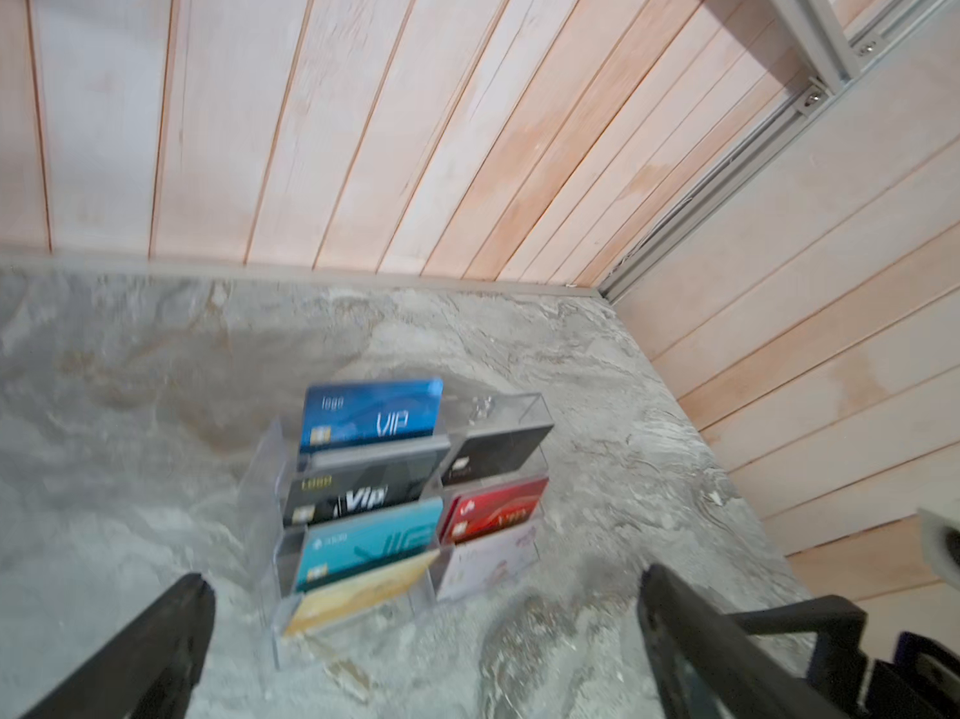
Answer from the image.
In the left-right direction, how far is the black Vip credit card near (351, 481) from the fingers? Round it. Answer in a sentence.
In the left-right direction, the black Vip credit card near (351, 481) is displaced from the claw by 0.03 m to the left.

How far forward must the end effector still travel before its fingertips draw even with the black Vip credit card near (351, 481)? Round it. Answer in a sentence.
Along the tool axis, the black Vip credit card near (351, 481) sits beyond the tool tip by 0.11 m.

